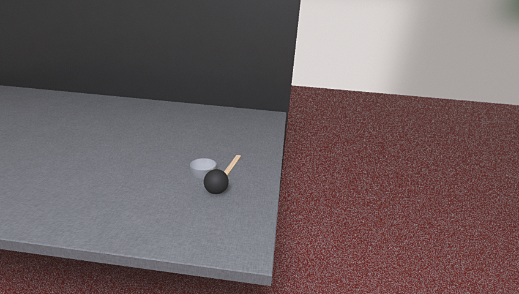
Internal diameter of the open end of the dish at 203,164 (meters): 0.07 m
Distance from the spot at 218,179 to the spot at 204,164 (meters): 0.17 m
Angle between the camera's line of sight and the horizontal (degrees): 26°
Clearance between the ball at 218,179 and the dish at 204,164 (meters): 0.04 m
